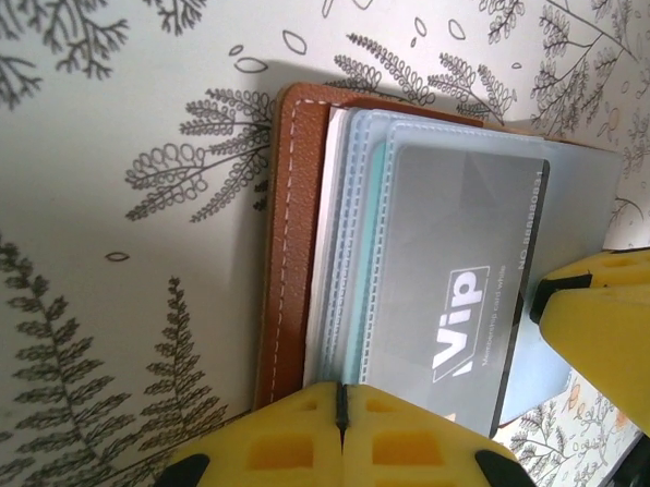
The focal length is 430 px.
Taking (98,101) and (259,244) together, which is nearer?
(98,101)

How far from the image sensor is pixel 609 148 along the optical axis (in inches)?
6.79

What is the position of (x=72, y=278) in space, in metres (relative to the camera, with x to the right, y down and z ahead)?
(-0.038, 0.005, 0.065)

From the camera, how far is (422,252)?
9.4 centimetres

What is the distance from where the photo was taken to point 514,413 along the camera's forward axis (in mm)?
143

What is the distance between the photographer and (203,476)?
0.059 meters

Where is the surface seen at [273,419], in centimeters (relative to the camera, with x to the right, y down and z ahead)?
(-0.9, 3.1, 7.4)

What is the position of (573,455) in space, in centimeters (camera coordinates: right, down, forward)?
(13.8, 11.8, 23.0)

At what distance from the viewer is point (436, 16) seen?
0.099 meters

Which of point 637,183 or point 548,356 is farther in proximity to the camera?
point 637,183

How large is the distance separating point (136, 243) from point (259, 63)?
3.8 cm

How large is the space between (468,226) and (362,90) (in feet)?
0.133

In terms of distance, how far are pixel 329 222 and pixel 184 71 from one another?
0.118ft

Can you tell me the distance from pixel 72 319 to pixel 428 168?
0.071m

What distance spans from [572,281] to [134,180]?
125mm

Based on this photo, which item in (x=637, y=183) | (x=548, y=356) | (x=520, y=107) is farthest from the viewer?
(x=637, y=183)

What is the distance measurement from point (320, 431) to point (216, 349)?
2.6 cm

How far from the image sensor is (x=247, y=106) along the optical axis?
0.249 ft

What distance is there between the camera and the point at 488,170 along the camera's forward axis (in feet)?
0.335

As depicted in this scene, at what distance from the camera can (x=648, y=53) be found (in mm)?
176

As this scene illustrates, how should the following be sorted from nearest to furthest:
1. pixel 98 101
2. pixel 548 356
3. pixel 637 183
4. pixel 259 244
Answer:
1. pixel 98 101
2. pixel 259 244
3. pixel 548 356
4. pixel 637 183

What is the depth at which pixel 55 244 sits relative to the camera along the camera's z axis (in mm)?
63
